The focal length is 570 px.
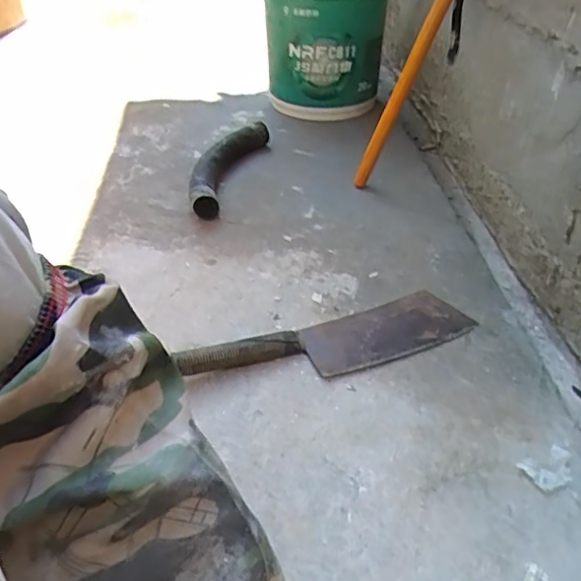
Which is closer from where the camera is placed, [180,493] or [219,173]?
[180,493]

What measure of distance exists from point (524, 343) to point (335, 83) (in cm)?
69.0

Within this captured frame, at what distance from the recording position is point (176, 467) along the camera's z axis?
26.1 cm

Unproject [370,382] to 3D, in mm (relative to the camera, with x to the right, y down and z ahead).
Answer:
(101, 115, 708)

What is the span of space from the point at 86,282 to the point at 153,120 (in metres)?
1.119

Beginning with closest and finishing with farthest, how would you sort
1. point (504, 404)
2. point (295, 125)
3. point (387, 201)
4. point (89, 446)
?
point (89, 446) → point (504, 404) → point (387, 201) → point (295, 125)

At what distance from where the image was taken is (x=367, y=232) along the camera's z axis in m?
0.969

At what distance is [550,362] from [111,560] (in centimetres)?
64.6

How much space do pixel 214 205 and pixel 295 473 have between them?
0.533 m

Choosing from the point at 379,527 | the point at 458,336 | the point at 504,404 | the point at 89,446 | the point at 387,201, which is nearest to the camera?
the point at 89,446

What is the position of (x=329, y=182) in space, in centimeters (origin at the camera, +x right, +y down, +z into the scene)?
(7.6, -21.0, 110.2)

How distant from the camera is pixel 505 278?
88.1cm

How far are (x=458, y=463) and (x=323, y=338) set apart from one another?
23.1 centimetres

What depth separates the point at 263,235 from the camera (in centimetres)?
95.8

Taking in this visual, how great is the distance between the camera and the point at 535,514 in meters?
0.565

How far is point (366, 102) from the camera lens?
4.104 ft

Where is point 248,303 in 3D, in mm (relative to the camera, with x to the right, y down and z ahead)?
(-60, 19, 815)

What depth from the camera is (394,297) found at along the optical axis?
822 millimetres

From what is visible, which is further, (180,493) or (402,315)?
(402,315)

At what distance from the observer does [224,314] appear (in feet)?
2.621

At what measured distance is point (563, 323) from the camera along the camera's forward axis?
2.526 ft

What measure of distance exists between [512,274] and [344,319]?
295mm

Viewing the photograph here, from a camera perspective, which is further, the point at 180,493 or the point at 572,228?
the point at 572,228
